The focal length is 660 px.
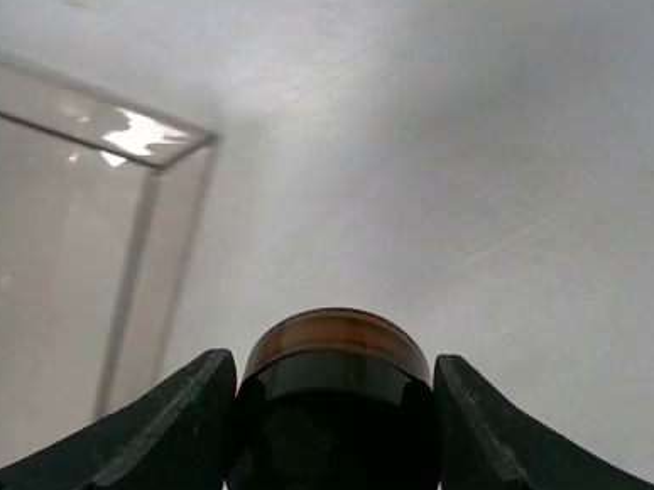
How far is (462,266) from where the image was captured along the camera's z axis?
27.4 centimetres

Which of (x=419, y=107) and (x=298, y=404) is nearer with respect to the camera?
(x=298, y=404)

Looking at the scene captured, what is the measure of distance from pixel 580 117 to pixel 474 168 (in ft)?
0.144

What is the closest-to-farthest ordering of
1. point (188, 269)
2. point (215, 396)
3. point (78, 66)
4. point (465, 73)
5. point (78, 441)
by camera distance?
point (78, 441) < point (215, 396) < point (465, 73) < point (78, 66) < point (188, 269)

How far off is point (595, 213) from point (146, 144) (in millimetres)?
184

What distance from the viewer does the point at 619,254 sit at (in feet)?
0.859

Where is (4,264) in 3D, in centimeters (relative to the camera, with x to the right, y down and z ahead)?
(-14.6, 0.9, 30.6)

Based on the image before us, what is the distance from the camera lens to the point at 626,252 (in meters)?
0.261

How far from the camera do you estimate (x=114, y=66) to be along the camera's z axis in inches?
10.66

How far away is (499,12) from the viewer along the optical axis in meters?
0.243

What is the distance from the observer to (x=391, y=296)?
283 millimetres

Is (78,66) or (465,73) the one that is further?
(78,66)

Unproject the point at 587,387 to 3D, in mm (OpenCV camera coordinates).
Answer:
(114, 63, 281)

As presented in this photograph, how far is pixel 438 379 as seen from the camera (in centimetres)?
13.1

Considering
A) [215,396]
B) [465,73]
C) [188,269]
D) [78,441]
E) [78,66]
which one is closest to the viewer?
[78,441]

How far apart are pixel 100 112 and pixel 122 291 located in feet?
0.258

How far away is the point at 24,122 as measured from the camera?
0.283 meters

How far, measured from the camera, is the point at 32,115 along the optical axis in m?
0.282

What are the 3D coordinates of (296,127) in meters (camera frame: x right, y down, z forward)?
(-0.012, -0.046, 0.267)

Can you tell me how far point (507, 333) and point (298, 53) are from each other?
5.66 inches

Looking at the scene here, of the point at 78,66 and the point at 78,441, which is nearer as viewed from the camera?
the point at 78,441

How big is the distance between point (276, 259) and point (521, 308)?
10.6 centimetres

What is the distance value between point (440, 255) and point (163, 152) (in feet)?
0.401
